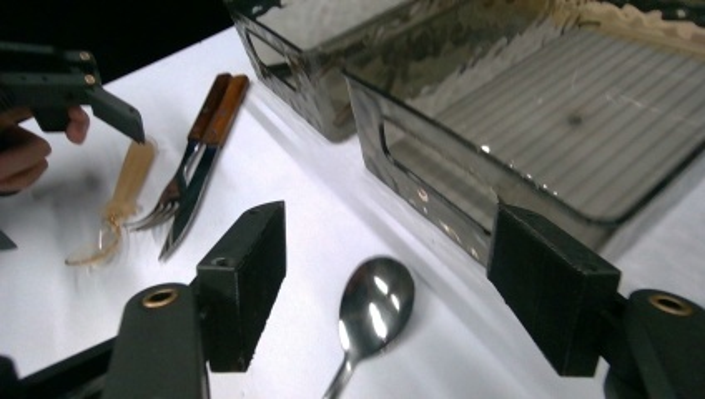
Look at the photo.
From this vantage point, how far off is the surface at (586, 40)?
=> About 11.9 inches from the camera.
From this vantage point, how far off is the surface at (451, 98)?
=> About 10.9 inches from the camera.
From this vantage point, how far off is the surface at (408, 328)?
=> About 7.0 inches from the camera.
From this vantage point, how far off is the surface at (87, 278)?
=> About 9.5 inches from the camera.
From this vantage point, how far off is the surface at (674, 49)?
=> About 10.8 inches from the camera.
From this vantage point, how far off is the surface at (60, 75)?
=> About 9.0 inches from the camera.
